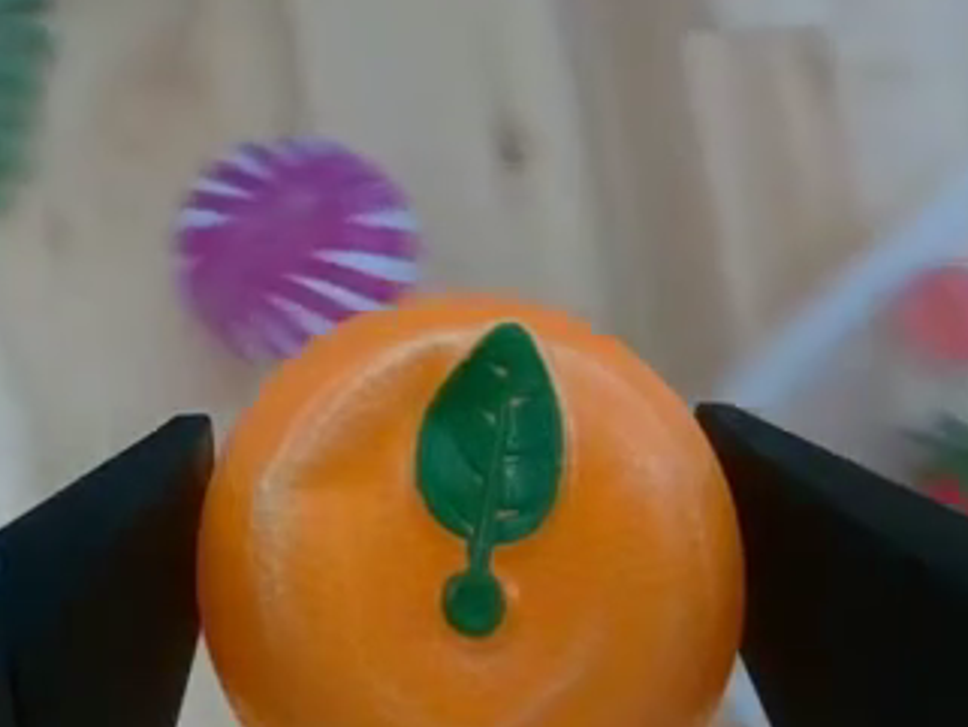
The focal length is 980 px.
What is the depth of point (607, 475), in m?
0.08
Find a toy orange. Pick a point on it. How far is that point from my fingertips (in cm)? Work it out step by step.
Where the fingertips would meet: pixel (449, 456), depth ≈ 11.0 cm
Toy orange: pixel (471, 553), depth ≈ 7.8 cm
Ahead = object depth − fingertip depth = 7.8 − 11.0 = -3.2 cm
Right of the fingertips ≈ -0.1 cm
Down from the fingertips ≈ 0.2 cm
Straight-line distance = √(ahead² + right² + down²) = √((-3.2)² + (-0.1)² + 0.2²) = 3.2 cm
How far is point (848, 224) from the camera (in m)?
0.28
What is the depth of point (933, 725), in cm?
6.7
